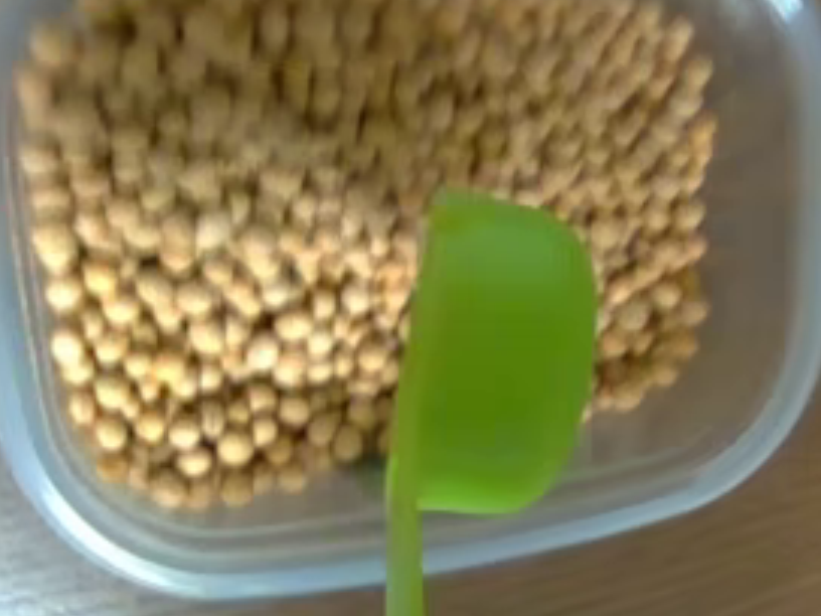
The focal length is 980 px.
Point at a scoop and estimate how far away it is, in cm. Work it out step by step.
Position in the image: (496, 375)
Edges: (388, 461), (546, 487)
Apparent size = √((546 - 388)² + (487 - 461)²) = 160 px
Real size ≈ 2.0 cm
Distance from the camera = focal length · real size / apparent size = 980 · 2.0 / 160 = 12.2 cm
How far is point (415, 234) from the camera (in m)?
0.196
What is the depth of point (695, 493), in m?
0.196
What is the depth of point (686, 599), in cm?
29.3
